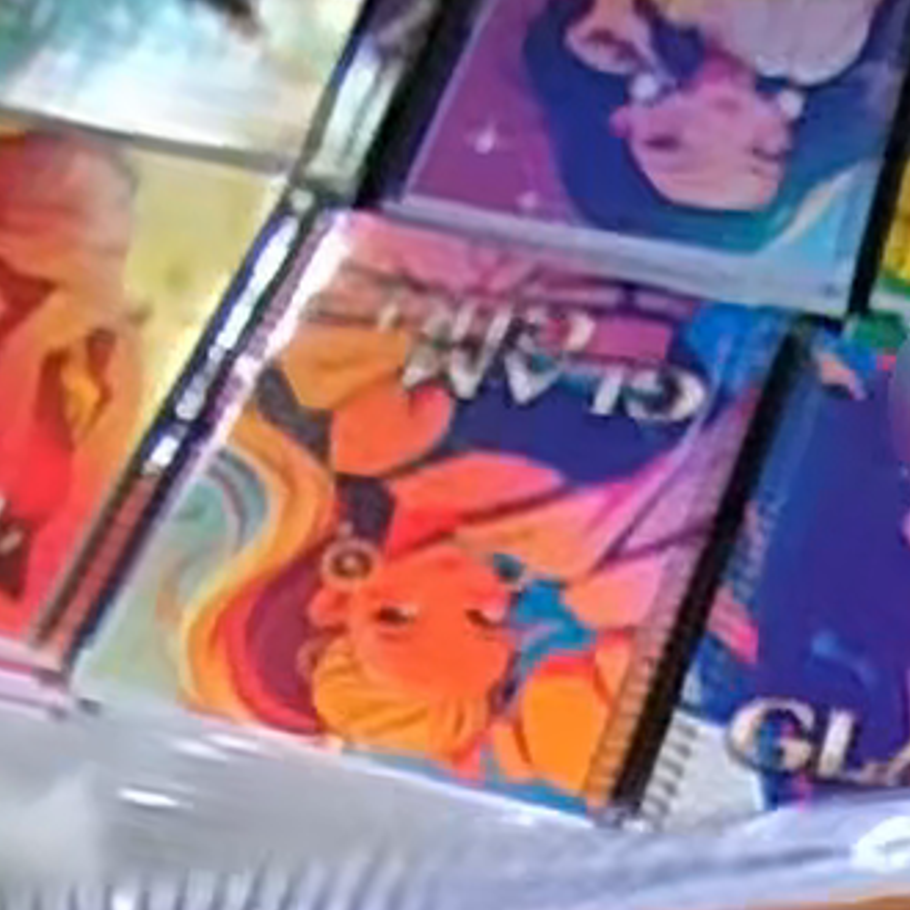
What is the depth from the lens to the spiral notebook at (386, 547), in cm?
63.8
